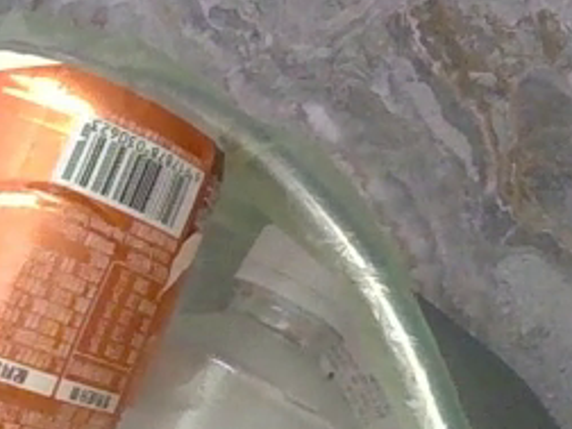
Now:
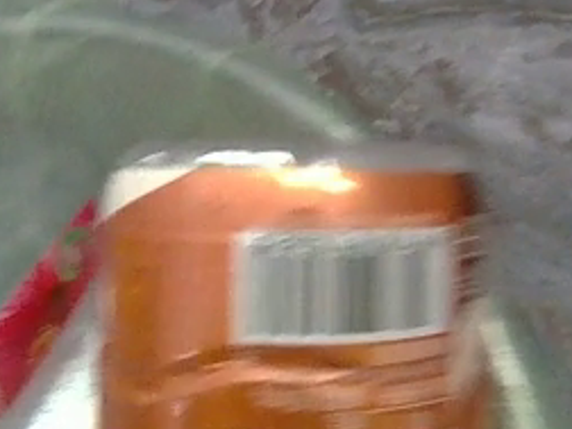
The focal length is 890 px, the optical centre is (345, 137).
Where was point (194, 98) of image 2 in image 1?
moved
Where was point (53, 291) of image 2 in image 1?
hidden
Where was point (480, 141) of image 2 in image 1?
out of view
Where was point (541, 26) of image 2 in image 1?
out of view
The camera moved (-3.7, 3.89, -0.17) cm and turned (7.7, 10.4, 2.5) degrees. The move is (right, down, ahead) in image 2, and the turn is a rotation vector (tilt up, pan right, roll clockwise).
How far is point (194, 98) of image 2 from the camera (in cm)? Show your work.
In image 1: it moved, so can't triangulate
Estimated depth ≈ 19.3 cm
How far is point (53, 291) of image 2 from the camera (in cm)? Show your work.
In image 1: hidden, so can't triangulate
Estimated depth ≈ 19.0 cm
